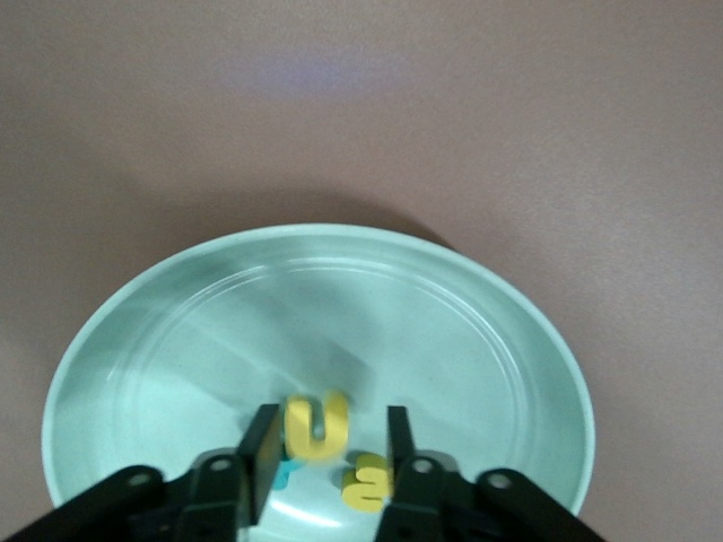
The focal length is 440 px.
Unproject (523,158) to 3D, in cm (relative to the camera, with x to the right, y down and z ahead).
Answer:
(5.4, -3.9, 14.9)

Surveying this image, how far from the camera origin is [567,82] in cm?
14.1

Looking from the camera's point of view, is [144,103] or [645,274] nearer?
[144,103]

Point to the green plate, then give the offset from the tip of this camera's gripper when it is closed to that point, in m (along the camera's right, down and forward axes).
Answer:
[373,305], offset (0.014, -0.048, -0.007)

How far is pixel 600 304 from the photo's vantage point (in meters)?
0.169

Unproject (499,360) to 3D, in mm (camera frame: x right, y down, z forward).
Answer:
(51, 33, 163)

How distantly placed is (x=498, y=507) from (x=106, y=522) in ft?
0.286

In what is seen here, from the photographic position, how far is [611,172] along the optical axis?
152 mm

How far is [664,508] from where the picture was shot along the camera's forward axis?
0.207 meters

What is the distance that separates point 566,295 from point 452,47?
9.9 cm

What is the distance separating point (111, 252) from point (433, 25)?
0.133m

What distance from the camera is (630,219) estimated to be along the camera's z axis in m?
0.158

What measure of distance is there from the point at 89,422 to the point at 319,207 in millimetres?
116

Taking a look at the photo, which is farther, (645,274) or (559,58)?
(645,274)

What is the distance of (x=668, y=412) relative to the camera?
0.188 m

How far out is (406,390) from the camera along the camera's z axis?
171mm

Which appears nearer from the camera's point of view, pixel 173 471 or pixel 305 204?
pixel 305 204

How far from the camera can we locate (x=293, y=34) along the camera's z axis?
0.439ft
